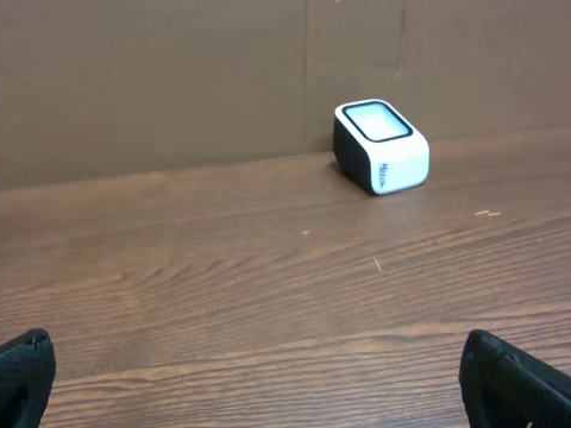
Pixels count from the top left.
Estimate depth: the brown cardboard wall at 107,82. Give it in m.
~0.539 m
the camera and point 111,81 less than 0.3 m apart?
no
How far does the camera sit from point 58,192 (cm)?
~55.1 cm
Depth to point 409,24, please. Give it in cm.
~58.3 cm
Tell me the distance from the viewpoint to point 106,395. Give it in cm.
~26.5 cm
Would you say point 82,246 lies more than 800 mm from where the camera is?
no
